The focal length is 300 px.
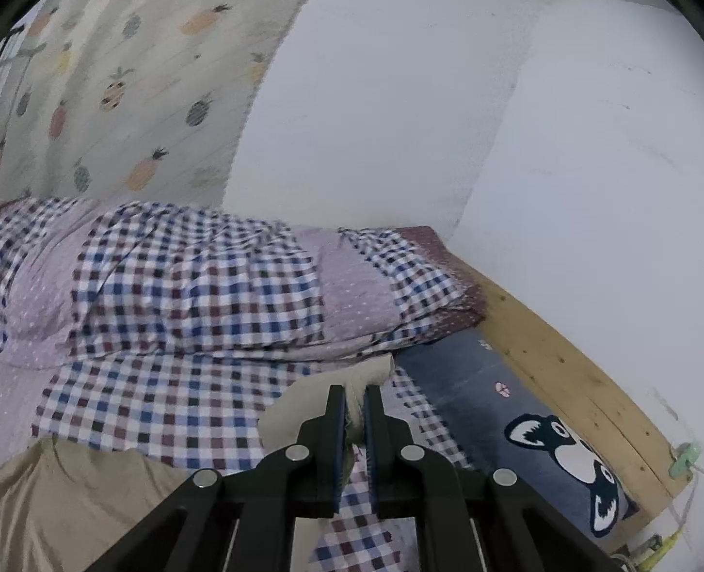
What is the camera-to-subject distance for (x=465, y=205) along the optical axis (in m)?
1.391

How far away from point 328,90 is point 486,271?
3.248 ft

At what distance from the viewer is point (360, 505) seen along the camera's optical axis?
459mm

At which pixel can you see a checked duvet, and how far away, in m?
(187, 292), 0.596 m

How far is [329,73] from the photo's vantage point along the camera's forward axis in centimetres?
87.8

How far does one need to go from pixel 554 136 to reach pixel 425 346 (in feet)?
3.605

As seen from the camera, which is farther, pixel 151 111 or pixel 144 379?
pixel 151 111

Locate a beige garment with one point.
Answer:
(66, 505)

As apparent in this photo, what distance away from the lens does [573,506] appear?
39.3cm

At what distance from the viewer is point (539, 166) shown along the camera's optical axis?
41.09 inches

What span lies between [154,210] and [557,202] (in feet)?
4.635

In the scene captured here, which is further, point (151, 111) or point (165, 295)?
point (151, 111)

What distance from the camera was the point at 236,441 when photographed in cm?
48.4

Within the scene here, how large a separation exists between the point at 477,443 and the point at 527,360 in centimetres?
41.1

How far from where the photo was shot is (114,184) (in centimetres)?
74.7

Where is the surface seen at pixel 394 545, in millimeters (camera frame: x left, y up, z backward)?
(-82, -481, -395)

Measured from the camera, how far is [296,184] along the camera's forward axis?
104.5 cm

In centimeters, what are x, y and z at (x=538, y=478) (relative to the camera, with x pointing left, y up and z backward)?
(-45.8, -45.0, -50.2)

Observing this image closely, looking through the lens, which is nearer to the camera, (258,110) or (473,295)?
(258,110)
